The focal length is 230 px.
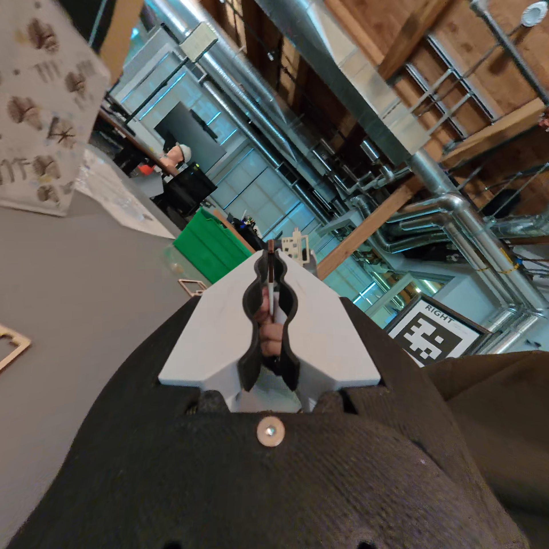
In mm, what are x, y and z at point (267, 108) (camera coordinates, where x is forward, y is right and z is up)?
(4557, -144, 3284)

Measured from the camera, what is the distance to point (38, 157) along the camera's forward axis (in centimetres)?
21.2

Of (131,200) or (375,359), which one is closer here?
(375,359)

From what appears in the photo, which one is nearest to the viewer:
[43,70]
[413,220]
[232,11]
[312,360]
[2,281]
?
[312,360]

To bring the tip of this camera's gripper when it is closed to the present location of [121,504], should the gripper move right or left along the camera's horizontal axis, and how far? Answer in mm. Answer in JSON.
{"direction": "left", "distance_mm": 27}

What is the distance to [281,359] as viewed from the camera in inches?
3.20

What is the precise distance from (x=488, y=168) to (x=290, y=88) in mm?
3356

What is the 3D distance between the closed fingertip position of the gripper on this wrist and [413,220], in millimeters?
3420

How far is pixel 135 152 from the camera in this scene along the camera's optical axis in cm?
240.9

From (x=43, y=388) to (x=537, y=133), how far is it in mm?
3568

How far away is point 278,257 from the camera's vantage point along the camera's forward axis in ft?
0.407

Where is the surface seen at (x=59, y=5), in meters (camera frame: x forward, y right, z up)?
(0.196, -0.183, 0.229)

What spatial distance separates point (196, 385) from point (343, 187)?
4902 mm

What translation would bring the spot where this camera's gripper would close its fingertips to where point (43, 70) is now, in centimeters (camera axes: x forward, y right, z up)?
(3.8, -19.1, 15.5)

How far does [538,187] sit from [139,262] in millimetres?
3777

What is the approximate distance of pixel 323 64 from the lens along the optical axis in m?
2.370

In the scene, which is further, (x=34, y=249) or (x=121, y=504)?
(x=34, y=249)

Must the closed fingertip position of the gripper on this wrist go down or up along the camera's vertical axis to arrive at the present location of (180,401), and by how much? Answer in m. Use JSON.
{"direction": "down", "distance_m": 0.047}

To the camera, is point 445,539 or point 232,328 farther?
point 232,328

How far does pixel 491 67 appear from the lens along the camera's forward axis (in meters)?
2.075

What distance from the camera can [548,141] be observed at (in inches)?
84.27

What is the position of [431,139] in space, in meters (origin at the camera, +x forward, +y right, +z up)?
(2.853, 1.946, 1.674)

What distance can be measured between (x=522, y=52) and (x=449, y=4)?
0.741 metres

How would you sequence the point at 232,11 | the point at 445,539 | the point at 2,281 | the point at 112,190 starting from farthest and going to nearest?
the point at 232,11, the point at 112,190, the point at 2,281, the point at 445,539

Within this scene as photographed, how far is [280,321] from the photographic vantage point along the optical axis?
11.33 inches

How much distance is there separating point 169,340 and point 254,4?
5.339 meters

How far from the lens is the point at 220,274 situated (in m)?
0.512
